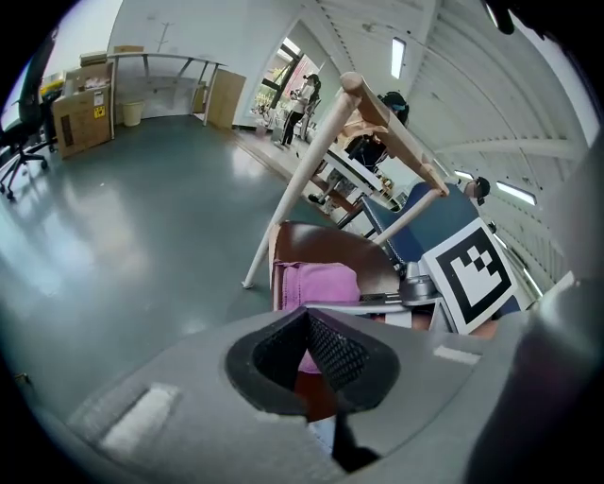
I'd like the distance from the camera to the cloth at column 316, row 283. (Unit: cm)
Close to 16.1 cm.
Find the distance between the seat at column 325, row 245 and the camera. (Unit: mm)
Roughly 294 mm from the viewpoint.
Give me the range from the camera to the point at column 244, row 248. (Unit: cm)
Roughly 64.8 cm from the viewpoint.
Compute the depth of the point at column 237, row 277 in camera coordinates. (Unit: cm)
The camera is 55.1 cm from the point at column 237, row 277.
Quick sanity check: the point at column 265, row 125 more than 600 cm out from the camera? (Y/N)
N
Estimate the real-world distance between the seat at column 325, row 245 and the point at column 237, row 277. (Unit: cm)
I get 43.4 cm.
